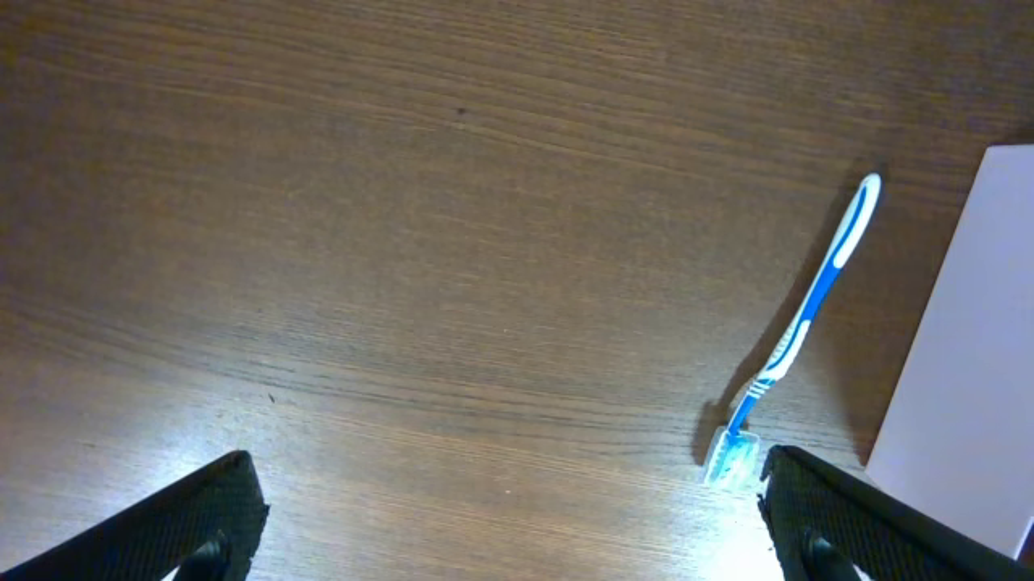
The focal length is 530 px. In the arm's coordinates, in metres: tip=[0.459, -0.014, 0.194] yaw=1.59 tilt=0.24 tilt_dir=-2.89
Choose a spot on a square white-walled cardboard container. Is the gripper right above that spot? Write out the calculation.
Square white-walled cardboard container: at (954, 452)
Where the gripper would land: (538, 272)
Gap right in the image: about 0.194 m
Gap up in the image: about -0.068 m
Image right, in the arm's axes = (cos(yaw), sin(yaw)) = (cos(1.59), sin(1.59)) = (-0.019, 1.000)
Image up, in the arm's axes = (-sin(yaw), cos(yaw)) = (-1.000, -0.019)
Move = gap right * image right + gap up * image up = 0.194 * (-0.019, 1.000) + (-0.068) * (-1.000, -0.019) = (0.064, 0.195) m
New position = tip + move = (0.459, -0.014) + (0.064, 0.195) = (0.523, 0.181) m
Length of the move = sqrt(0.064^2 + 0.195^2) = 0.205 m
Lined up (within 0.02 m)? 0.205 >= 0.02, so no
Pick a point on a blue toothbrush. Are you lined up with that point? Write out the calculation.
Blue toothbrush: at (734, 451)
Where the gripper would land: (538, 272)
Gap right in the image: about 0.115 m
Gap up in the image: about -0.100 m
Image right, in the arm's axes = (cos(yaw), sin(yaw)) = (cos(1.59), sin(1.59)) = (-0.019, 1.000)
Image up, in the arm's axes = (-sin(yaw), cos(yaw)) = (-1.000, -0.019)
Move = gap right * image right + gap up * image up = 0.115 * (-0.019, 1.000) + (-0.100) * (-1.000, -0.019) = (0.098, 0.117) m
New position = tip + move = (0.459, -0.014) + (0.098, 0.117) = (0.557, 0.103) m
Length of the move = sqrt(0.098^2 + 0.117^2) = 0.153 m
Lined up (within 0.02 m)? 0.153 >= 0.02, so no
